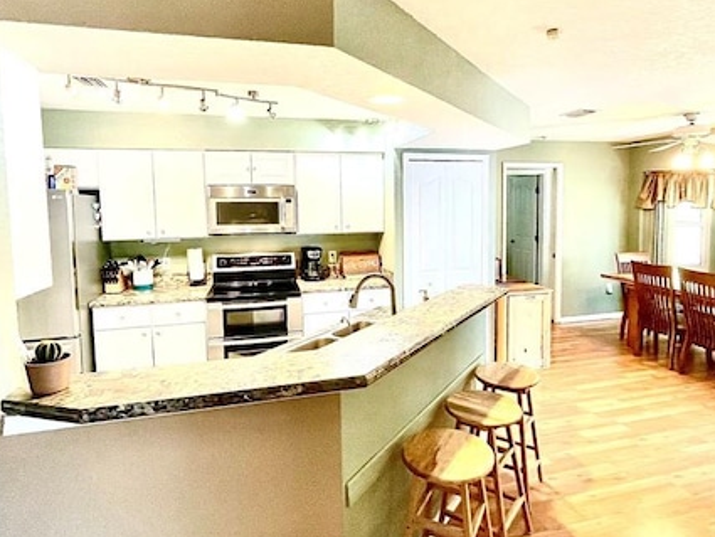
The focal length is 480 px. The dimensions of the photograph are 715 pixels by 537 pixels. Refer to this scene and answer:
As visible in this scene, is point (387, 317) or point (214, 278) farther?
point (214, 278)

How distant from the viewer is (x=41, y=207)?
1595 millimetres

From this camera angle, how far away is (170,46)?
133 centimetres

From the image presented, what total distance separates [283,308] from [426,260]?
1468 millimetres

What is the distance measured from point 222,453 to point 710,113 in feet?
15.3

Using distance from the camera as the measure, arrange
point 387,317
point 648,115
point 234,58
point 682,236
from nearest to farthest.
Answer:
point 234,58
point 387,317
point 648,115
point 682,236

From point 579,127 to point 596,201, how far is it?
187 cm

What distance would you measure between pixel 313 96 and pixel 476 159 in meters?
2.07

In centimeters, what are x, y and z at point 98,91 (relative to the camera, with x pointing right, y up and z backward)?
(-174, 120, -324)

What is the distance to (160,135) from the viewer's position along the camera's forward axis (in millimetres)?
4012

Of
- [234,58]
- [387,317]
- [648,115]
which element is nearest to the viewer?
[234,58]

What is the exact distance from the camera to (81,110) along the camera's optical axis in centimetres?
386

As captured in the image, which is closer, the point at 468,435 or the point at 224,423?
the point at 224,423

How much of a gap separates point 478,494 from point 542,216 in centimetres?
500

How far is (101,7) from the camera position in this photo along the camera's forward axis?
1186 mm

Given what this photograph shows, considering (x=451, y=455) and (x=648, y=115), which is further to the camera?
(x=648, y=115)

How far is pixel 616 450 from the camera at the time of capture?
3167mm

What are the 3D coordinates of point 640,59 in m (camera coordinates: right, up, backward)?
(1.40, 1.04, -2.27)

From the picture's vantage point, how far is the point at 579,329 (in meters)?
6.09

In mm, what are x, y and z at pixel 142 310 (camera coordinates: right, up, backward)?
(-1660, -312, -3834)

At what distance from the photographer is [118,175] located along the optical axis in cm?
395

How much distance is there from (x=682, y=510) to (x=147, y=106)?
4.34 m

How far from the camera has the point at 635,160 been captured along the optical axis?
20.7 ft
